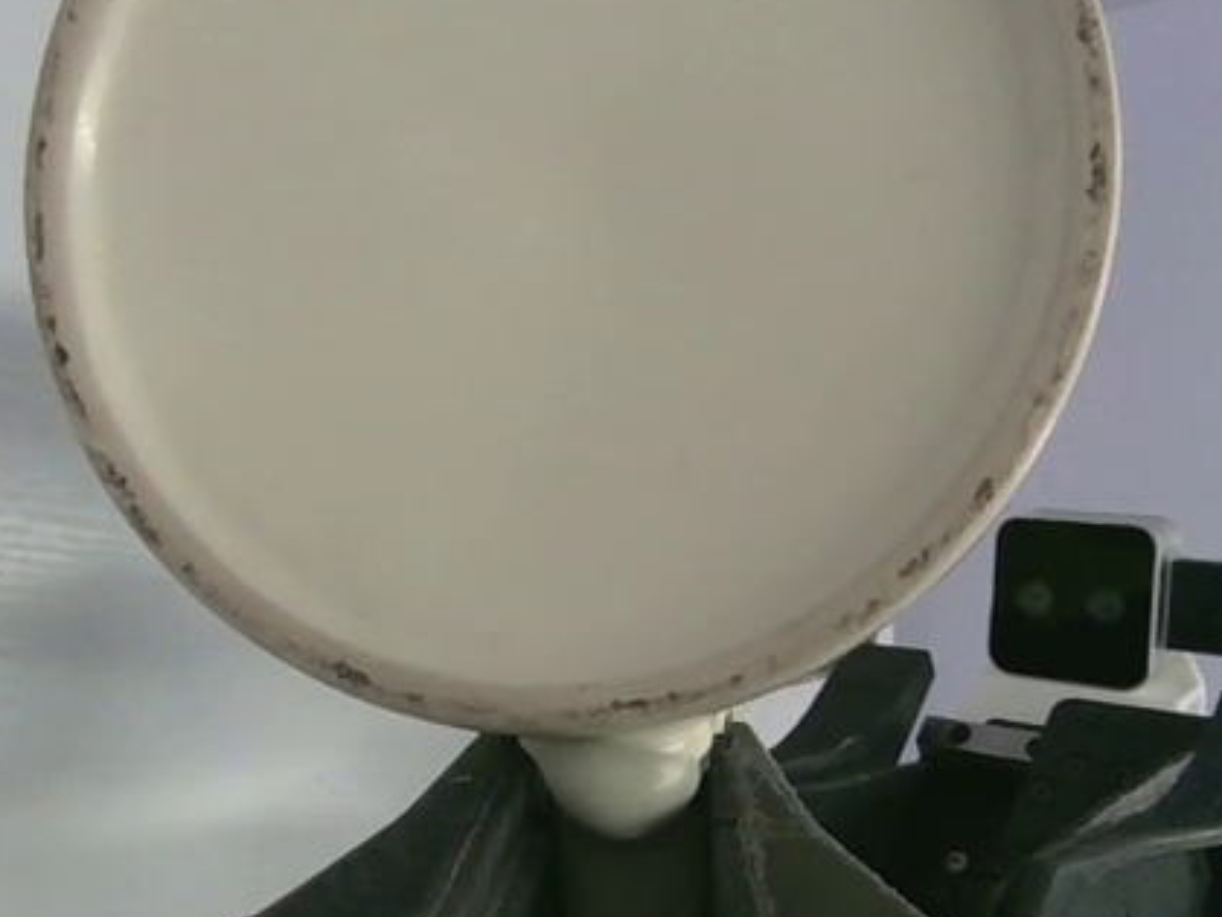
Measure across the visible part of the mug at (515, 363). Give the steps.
True size ~ 8.6 cm
Edge pixels: (53, 363), (1080, 363)
Apparent size = 1080 - 53 = 1027 px
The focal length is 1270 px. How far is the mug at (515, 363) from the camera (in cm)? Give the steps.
Distance from the camera = focal length * true size / apparent size = 1270 * 8.6 / 1027 = 10.6 cm
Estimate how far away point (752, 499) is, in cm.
10.6
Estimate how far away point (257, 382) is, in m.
0.107
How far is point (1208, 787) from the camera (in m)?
0.238
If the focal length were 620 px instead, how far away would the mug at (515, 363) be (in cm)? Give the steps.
Distance from the camera = focal length * true size / apparent size = 620 * 8.6 / 1027 = 5.2 cm
